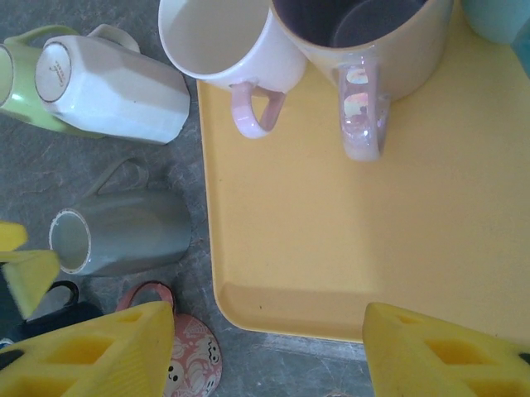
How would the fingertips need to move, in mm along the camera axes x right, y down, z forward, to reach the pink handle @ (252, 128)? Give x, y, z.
(-10, -77, 109)
